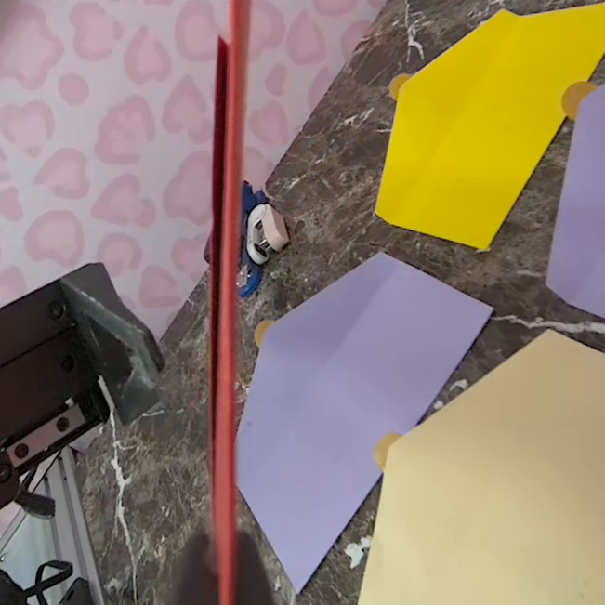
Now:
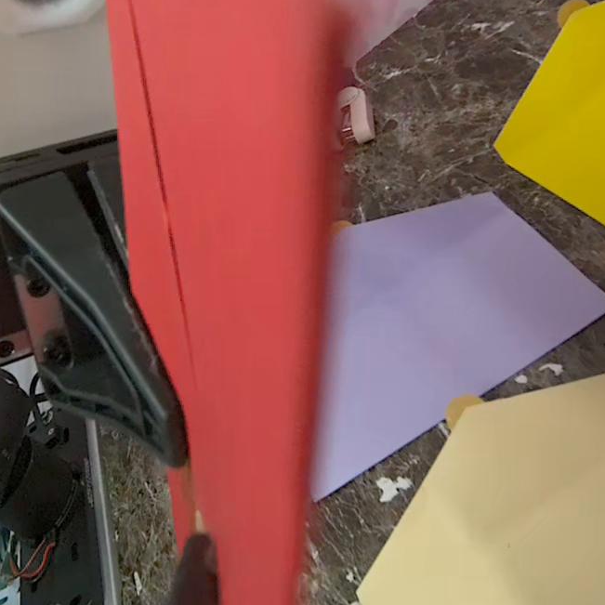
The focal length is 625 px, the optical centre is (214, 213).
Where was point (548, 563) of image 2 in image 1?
[493, 565]
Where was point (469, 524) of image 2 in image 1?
[423, 556]
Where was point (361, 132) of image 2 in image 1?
[275, 240]
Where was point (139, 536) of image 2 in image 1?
out of view
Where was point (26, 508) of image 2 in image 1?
out of view
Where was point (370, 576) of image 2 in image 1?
out of view
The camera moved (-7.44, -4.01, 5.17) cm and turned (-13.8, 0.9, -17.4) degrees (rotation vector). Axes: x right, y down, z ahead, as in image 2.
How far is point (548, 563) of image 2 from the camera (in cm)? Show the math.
Same point in image 1: (493, 565)
Lens distortion: small, but non-square pixels can throw off triangulation
Depth ≈ 31.9 cm
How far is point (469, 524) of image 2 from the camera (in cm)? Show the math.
Same point in image 1: (423, 556)
Lens distortion: small, but non-square pixels can throw off triangulation
Depth ≈ 34.7 cm
